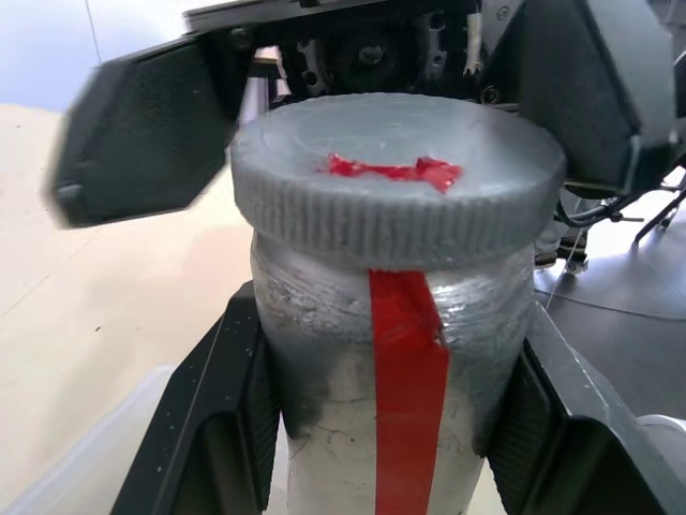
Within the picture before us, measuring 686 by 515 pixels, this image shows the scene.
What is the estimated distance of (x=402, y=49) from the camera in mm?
111

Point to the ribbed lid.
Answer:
[397,182]

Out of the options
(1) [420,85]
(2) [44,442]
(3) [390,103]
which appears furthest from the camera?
(2) [44,442]

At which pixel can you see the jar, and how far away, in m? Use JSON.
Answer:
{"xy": [403, 397], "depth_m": 0.060}

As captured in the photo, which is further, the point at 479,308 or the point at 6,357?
the point at 6,357

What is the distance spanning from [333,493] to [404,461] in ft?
0.058

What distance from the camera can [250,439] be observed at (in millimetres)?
62

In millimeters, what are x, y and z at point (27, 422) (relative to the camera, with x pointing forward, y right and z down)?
(249, -188, 98)

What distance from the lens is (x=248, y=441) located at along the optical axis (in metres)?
0.061

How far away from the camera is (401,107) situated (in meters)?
0.077

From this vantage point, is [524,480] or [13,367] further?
[13,367]

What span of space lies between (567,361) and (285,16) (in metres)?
0.092

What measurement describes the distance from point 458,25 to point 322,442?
99 millimetres

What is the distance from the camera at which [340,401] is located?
6.3 centimetres

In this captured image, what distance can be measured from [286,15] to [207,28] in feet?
0.061

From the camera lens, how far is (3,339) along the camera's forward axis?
304 millimetres

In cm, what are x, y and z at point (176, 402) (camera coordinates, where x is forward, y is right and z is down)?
(6.0, -2.4, 2.1)

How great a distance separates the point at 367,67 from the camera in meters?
0.114

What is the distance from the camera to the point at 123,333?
31.2 cm
